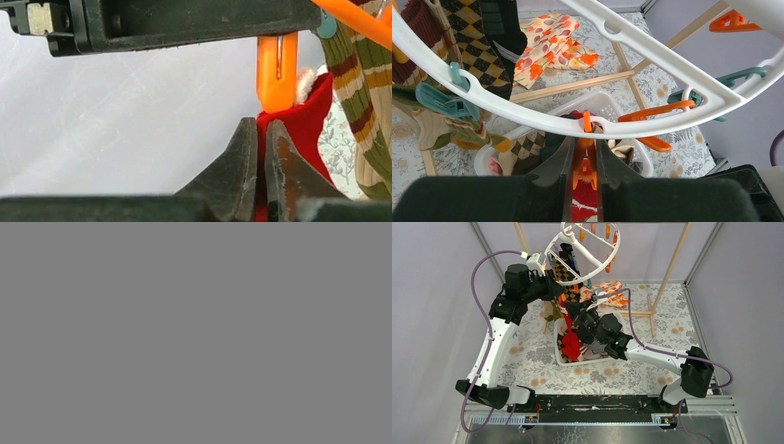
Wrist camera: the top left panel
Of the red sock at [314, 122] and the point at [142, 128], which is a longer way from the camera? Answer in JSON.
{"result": "point at [142, 128]"}
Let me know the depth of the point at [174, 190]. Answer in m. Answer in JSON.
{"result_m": 0.734}
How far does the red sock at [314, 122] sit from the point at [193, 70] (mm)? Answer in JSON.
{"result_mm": 537}
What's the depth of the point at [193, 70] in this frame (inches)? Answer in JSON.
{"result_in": 27.4}
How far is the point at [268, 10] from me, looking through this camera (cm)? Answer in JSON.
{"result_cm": 14.4}
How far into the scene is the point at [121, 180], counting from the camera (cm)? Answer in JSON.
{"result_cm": 68.2}
